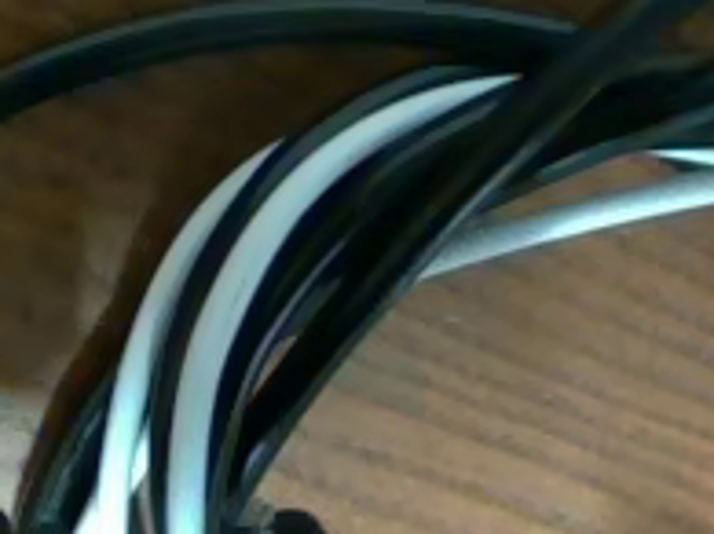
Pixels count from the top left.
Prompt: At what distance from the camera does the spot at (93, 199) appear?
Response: 10 cm.

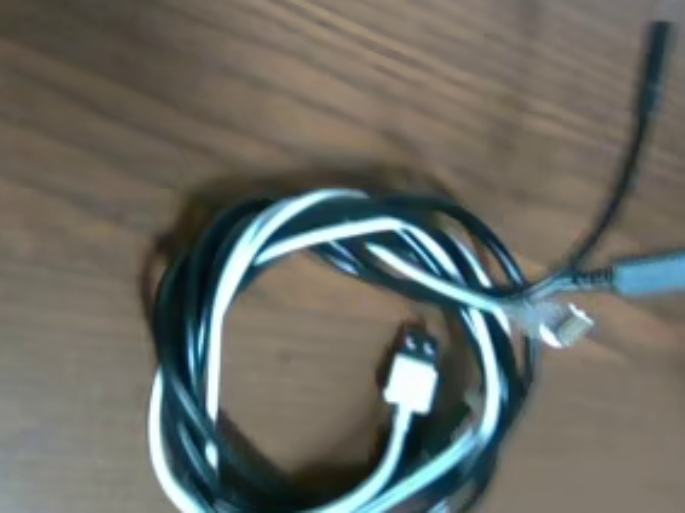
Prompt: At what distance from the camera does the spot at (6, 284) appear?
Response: 19 cm.

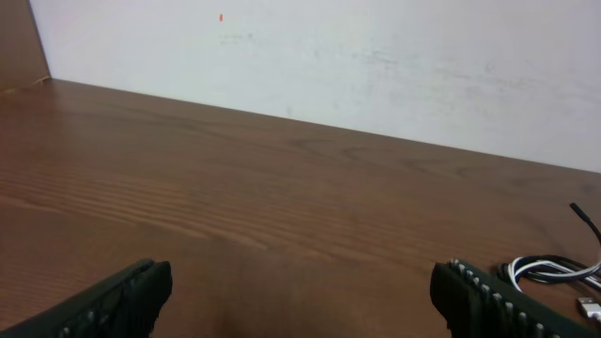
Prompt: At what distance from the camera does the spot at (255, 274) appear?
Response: 29 cm.

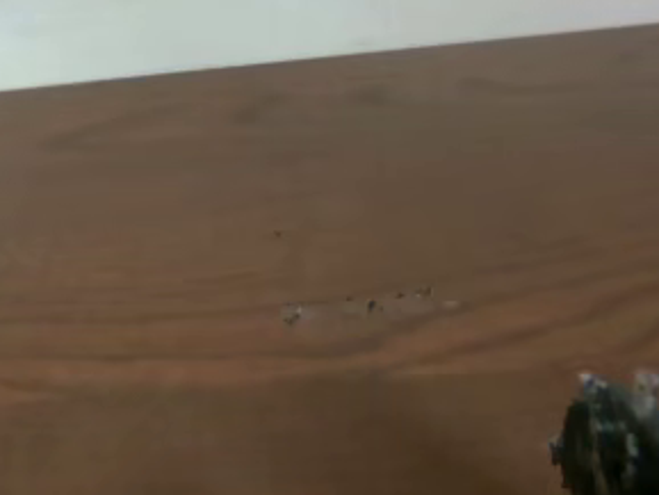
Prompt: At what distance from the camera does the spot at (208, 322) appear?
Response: 35 cm.

